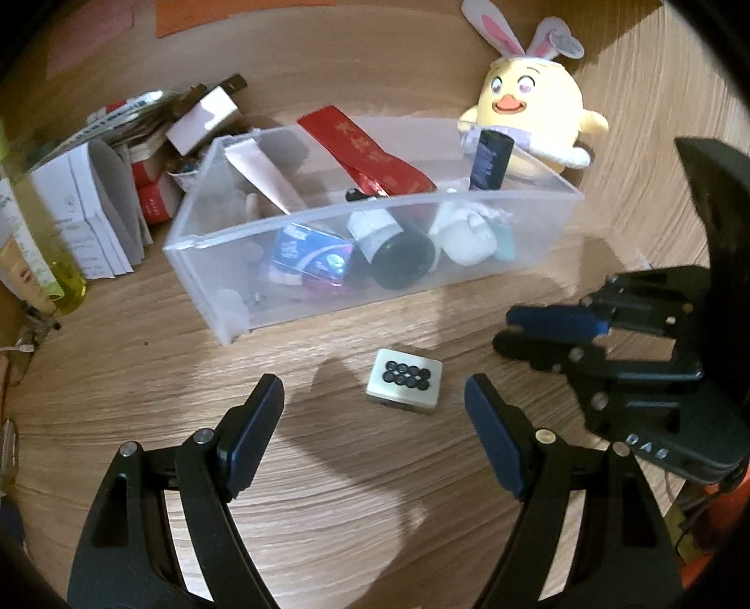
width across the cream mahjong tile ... 0.03 m
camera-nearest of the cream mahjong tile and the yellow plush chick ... The cream mahjong tile
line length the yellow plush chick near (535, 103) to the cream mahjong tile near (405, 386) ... 0.33 m
